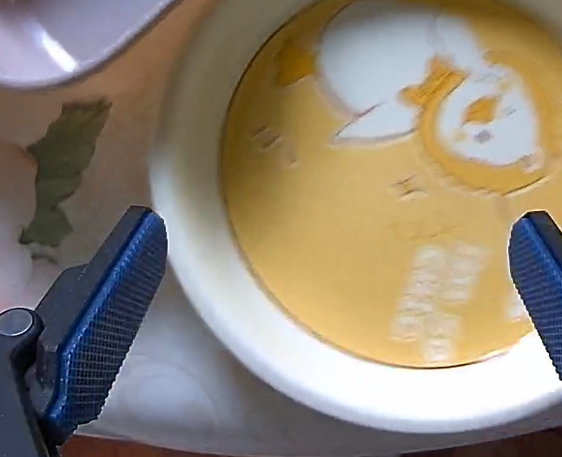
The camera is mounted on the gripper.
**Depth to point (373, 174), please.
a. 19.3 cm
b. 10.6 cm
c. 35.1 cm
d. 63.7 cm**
a.

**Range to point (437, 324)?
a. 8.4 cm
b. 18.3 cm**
b.

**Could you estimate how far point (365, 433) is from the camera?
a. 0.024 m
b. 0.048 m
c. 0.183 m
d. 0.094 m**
c.

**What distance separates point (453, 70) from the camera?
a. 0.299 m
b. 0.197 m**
b.

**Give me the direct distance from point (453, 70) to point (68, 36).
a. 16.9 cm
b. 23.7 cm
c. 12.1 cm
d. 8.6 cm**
a.

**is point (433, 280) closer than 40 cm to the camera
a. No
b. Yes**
b.

